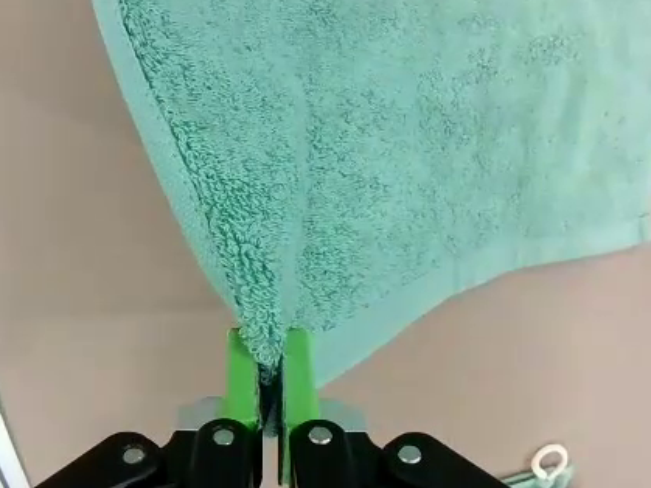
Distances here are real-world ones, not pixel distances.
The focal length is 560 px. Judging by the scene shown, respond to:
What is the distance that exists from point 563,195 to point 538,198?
0.058 ft

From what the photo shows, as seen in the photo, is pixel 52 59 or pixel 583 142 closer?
pixel 52 59

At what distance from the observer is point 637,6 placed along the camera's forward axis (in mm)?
276

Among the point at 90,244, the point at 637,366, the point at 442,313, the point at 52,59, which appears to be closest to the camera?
the point at 52,59

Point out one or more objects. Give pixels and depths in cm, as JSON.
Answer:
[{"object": "table", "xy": [145, 243], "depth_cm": 26.3}]

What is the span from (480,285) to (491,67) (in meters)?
0.126

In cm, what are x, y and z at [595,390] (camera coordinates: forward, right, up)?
(37.4, 20.1, -11.0)

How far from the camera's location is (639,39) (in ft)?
0.929

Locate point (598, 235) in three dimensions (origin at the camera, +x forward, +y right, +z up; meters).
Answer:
(0.321, 0.170, 0.003)

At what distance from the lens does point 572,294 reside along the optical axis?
0.335 m

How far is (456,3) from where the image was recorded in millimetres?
226

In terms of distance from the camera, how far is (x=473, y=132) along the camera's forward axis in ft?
0.822

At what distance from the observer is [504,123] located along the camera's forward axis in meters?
0.264

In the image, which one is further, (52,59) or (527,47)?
(527,47)

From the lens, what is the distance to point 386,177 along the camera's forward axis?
24.0 cm

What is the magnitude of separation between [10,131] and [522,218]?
270mm

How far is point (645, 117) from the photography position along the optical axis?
302 millimetres

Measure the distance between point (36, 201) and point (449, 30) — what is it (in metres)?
0.207
